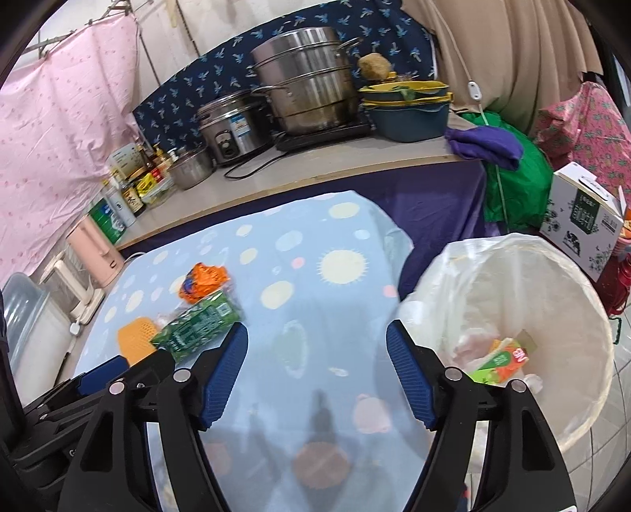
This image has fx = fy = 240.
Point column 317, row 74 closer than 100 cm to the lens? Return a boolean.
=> True
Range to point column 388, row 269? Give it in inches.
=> 12.0
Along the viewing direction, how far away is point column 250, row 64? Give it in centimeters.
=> 71.7
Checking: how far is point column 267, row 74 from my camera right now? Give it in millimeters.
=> 519
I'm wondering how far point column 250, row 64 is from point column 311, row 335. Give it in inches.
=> 40.9
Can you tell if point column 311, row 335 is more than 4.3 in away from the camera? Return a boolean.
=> True
